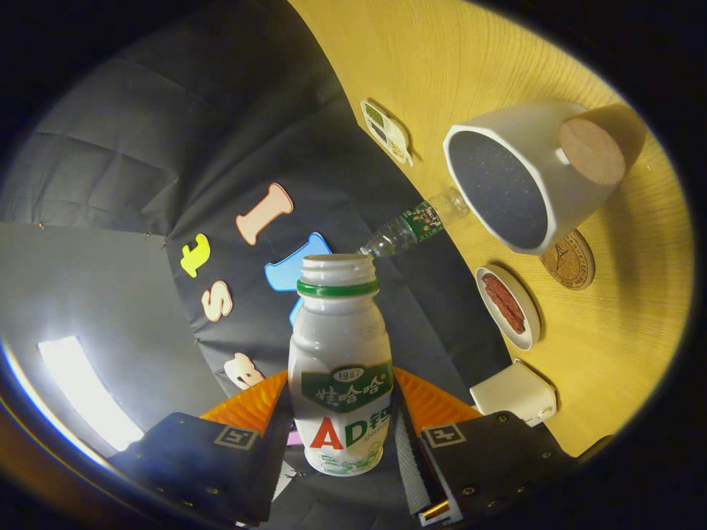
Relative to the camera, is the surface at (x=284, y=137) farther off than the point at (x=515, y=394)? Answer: yes
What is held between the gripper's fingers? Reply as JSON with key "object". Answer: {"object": "white plastic bottle"}
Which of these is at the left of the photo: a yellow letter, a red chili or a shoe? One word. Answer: Letter
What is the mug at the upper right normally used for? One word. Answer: Drinking
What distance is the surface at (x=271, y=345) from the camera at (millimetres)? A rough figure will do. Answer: approximately 816 millimetres
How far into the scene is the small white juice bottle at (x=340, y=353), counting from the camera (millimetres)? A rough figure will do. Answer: approximately 94 millimetres
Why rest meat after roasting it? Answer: So it keeps its juices
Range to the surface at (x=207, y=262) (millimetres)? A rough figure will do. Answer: approximately 937 millimetres
